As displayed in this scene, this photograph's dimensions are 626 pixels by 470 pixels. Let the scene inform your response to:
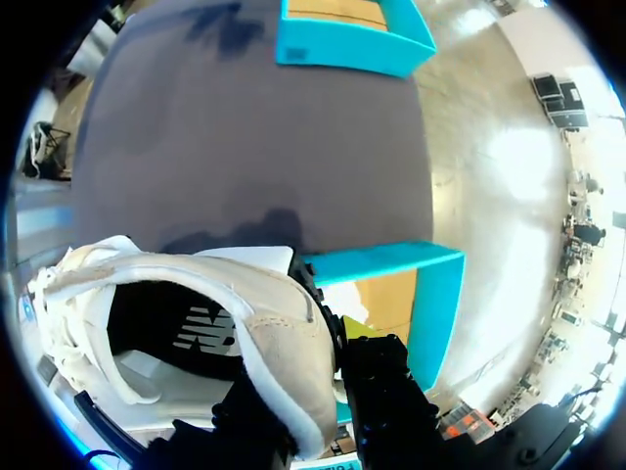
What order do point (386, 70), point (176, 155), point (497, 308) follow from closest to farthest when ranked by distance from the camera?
point (176, 155), point (386, 70), point (497, 308)

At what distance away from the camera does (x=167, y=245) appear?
320 millimetres

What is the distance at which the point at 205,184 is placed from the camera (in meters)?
0.322

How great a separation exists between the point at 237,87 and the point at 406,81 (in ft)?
1.279

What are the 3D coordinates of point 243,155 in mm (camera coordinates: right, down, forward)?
(-152, -155, 329)

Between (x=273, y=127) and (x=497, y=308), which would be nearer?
(x=273, y=127)

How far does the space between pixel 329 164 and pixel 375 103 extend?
0.181 metres

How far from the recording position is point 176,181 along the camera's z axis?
30.5 cm

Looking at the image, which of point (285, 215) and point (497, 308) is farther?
point (497, 308)

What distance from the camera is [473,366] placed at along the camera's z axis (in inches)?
82.65

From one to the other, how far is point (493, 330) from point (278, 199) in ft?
10.740

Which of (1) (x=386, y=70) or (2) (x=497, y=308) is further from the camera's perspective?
(2) (x=497, y=308)

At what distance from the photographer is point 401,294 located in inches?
17.72

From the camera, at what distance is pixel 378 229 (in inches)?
16.32

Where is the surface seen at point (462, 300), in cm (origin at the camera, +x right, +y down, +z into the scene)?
(131.5, 57.6, 163.4)

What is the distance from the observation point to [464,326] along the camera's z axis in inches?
68.70

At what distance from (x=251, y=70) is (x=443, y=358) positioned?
2.448 feet

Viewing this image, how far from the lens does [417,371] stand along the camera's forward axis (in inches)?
17.31

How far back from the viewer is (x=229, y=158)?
32.4 centimetres

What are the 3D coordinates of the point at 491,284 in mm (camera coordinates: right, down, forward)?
(1874, 497, 1758)

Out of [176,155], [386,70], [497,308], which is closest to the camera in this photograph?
[176,155]

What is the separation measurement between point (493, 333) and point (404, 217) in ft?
10.207

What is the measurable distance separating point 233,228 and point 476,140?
210.1cm
